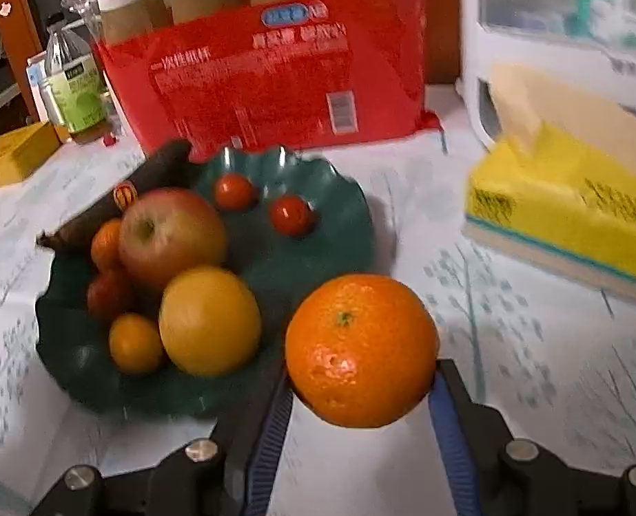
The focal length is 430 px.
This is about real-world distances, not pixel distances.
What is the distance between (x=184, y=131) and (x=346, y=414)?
0.331 meters

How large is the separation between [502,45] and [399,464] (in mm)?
269

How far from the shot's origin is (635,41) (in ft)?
0.678

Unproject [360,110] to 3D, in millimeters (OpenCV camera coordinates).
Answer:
(34, -127, 345)

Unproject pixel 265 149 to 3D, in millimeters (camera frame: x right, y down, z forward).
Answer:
(-44, -90, 341)

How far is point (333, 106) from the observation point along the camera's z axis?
342mm

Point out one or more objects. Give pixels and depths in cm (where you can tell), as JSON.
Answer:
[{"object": "plate", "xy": [345, 227], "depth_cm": 26.8}, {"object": "white storage case", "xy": [613, 0]}, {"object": "yellow tissue pack", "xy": [568, 214], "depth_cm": 20.0}]

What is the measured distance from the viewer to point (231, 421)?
3.43 inches

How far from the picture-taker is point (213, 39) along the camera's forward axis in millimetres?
293

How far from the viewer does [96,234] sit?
280 mm

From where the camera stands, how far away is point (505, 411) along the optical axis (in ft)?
0.577

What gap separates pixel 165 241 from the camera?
22.4 centimetres

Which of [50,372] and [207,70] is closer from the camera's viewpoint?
[50,372]

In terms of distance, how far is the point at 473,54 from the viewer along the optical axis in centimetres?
26.9

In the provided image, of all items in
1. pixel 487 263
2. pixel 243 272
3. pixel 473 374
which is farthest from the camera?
pixel 243 272

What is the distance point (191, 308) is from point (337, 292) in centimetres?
10.5

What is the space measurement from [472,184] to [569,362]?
0.383ft

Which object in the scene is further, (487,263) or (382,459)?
(487,263)
